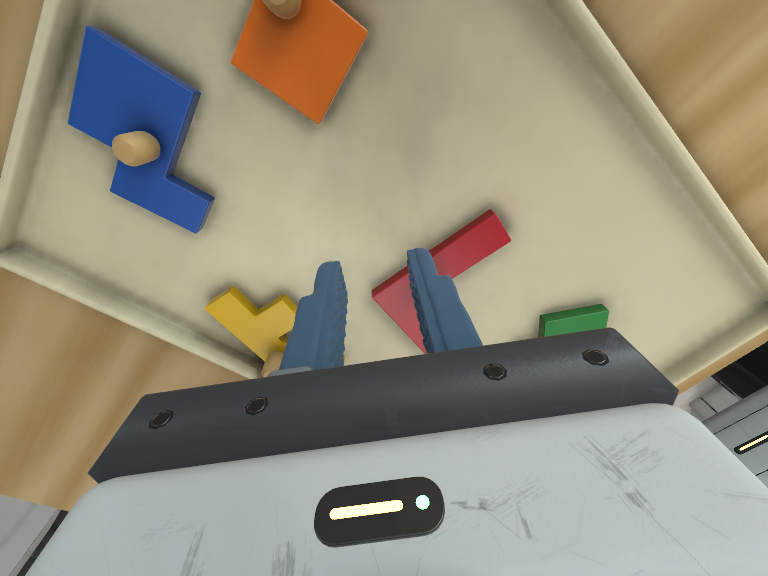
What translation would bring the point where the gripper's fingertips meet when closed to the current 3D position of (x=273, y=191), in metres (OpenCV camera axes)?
(-0.056, -0.045, 0.018)

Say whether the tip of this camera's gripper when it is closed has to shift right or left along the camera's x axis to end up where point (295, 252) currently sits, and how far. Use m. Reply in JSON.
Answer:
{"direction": "left", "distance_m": 0.049}

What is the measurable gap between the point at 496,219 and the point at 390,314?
0.280ft

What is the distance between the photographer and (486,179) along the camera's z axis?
0.185m

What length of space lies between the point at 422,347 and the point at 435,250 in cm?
7.1

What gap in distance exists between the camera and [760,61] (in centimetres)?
16.7

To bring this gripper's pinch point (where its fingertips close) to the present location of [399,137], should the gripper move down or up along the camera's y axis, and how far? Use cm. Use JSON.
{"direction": "up", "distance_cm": 6.9}

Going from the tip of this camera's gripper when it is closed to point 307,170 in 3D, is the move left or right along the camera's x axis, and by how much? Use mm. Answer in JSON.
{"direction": "left", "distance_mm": 36}

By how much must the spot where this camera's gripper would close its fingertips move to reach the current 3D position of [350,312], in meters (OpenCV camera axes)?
(-0.019, 0.024, 0.061)

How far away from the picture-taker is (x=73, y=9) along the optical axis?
136 mm

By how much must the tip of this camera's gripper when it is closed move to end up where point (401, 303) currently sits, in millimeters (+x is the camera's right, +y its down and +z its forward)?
(15, 17, 49)

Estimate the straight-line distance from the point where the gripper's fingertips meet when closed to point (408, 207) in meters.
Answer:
0.050

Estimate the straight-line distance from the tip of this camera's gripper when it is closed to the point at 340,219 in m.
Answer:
0.047

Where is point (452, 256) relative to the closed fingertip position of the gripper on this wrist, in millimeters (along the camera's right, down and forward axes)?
(44, -11, 34)

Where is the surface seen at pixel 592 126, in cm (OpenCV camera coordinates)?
(10.8, -8.3, 17.4)

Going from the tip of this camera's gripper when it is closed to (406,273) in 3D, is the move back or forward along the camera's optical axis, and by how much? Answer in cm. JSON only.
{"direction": "forward", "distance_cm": 3.9}

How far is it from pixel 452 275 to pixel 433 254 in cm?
1.9

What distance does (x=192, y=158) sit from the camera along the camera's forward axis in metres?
0.171

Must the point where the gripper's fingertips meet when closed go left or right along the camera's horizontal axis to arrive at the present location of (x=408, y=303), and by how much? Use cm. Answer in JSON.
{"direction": "right", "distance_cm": 1.9}

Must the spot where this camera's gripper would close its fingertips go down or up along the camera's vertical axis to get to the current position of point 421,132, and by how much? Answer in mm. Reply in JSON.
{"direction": "up", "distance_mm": 72}
